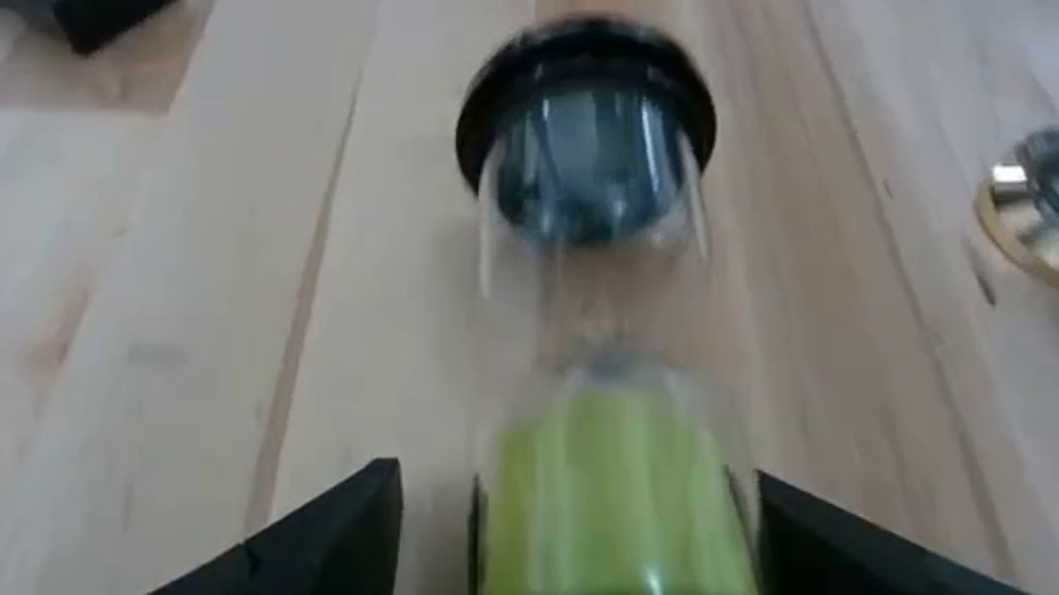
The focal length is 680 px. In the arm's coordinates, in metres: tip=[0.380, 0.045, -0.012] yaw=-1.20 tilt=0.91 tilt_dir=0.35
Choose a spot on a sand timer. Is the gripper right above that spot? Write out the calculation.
Sand timer: at (612, 438)
Going straight down, the gripper lands at: (566, 495)
Gap right in the image ~ 0.002 m
Gap up in the image ~ -0.002 m
Image right, in the arm's axes = (cos(yaw), sin(yaw)) = (cos(-1.20), sin(-1.20)) = (0.362, -0.932)
Image up, in the arm's axes = (-sin(yaw), cos(yaw)) = (0.932, 0.362)
Move = gap right * image right + gap up * image up = 0.002 * (0.362, -0.932) + (-0.002) * (0.932, 0.362) = (-0.001, -0.003) m
New position = tip + move = (0.380, 0.045) + (-0.001, -0.003) = (0.379, 0.042) m
Length of the move = sqrt((-0.001)**2 + (-0.003)**2) = 0.003 m
Lined up (within 0.02 m)? 0.003 < 0.02, so yes
